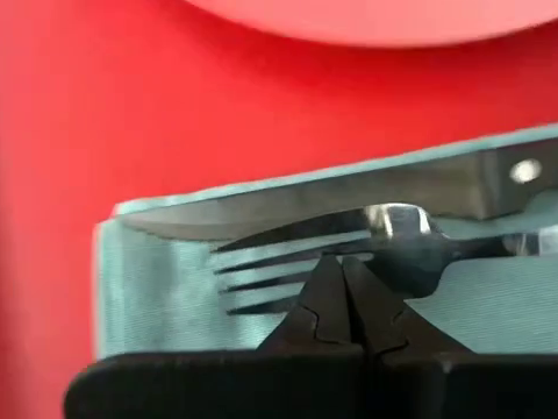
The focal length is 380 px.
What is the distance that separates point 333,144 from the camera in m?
0.122

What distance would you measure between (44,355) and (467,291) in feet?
0.421

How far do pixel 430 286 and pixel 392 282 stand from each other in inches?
0.43

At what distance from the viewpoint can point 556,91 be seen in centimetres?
11.3

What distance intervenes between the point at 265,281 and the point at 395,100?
0.237 ft

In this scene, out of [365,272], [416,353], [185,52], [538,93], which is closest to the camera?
[416,353]

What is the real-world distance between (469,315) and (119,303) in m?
0.102

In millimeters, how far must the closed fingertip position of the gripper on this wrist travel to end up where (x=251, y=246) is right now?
30

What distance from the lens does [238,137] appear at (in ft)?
0.416

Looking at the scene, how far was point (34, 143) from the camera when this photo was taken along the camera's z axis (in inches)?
5.41

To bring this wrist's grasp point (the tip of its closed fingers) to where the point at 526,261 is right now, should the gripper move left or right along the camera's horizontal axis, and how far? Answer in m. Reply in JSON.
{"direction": "right", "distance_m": 0.049}

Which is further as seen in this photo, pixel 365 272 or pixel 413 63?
pixel 413 63

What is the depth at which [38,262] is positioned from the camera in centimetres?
12.8

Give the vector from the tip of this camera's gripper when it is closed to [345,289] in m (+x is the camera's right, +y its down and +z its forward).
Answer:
(-0.005, -0.002, -0.023)

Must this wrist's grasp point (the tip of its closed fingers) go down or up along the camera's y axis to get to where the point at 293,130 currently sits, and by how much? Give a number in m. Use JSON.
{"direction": "up", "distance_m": 0.046}

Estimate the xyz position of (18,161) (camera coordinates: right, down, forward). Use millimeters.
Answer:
(-89, -17, 137)

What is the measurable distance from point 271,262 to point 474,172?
0.209ft

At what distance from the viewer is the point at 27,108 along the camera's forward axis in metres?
0.141

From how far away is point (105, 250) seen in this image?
120 mm

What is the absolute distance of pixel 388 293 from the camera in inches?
3.11

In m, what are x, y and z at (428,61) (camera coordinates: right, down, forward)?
(0.050, -0.050, 0.123)

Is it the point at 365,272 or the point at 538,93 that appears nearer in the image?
the point at 365,272

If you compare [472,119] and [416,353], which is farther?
[472,119]

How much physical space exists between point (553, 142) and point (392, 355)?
82 mm

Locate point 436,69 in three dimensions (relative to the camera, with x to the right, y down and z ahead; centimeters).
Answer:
(5.3, -4.7, 12.2)

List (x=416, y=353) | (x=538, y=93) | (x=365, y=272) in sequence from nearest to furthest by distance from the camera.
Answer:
(x=416, y=353) → (x=365, y=272) → (x=538, y=93)

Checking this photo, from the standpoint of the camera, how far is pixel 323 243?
110mm
